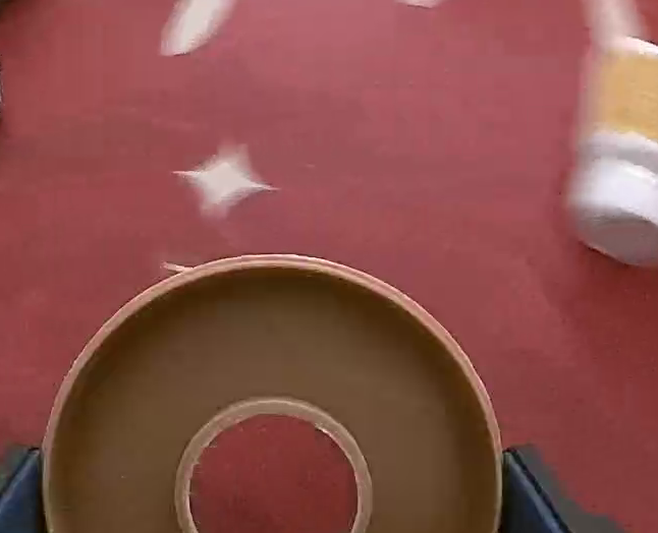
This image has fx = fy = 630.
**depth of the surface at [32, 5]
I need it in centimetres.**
Approximately 26.1 cm.

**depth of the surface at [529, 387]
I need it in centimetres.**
Approximately 18.9 cm.

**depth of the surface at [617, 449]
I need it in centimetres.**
Approximately 18.0 cm.

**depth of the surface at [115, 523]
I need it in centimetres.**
Approximately 10.1 cm.

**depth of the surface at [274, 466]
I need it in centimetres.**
Approximately 18.5 cm.

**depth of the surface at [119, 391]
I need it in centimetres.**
Approximately 10.4 cm.

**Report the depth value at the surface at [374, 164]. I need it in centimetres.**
The depth is 21.8 cm.

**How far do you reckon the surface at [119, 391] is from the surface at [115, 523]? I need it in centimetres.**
Roughly 2.4 cm.

